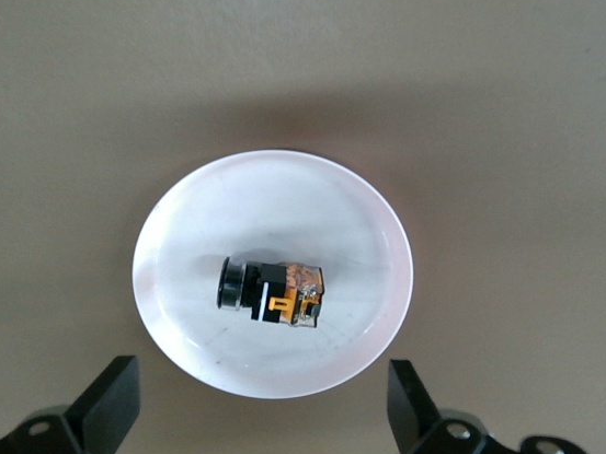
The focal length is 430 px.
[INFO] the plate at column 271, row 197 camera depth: 28 centimetres.
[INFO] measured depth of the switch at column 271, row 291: 26 centimetres.
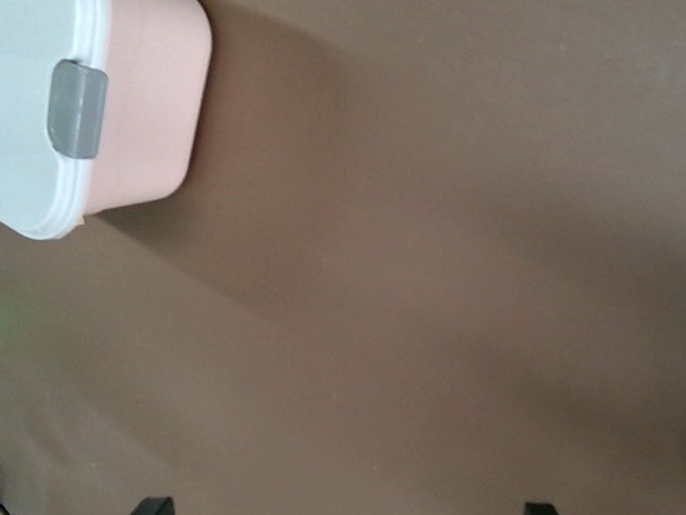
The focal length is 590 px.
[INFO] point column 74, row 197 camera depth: 47 centimetres.
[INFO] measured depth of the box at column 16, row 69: 46 centimetres.
